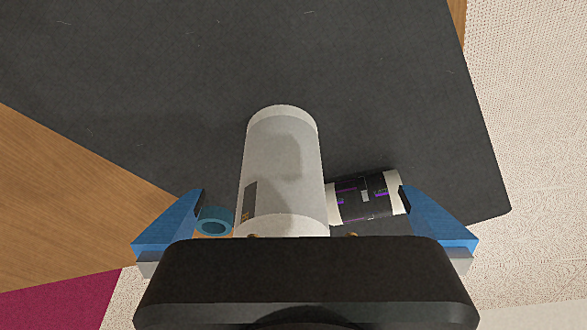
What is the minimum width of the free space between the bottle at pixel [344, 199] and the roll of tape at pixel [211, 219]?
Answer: 10 centimetres
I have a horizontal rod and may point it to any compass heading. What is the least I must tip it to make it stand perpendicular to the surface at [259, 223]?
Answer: 0°
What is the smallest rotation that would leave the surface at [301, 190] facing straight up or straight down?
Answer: 90°
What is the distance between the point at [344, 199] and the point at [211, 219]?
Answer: 17 centimetres
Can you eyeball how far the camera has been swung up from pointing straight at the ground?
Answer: 48°
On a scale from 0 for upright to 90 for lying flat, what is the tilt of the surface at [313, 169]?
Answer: 0°
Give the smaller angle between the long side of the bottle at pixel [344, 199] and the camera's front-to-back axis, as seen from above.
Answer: 73°
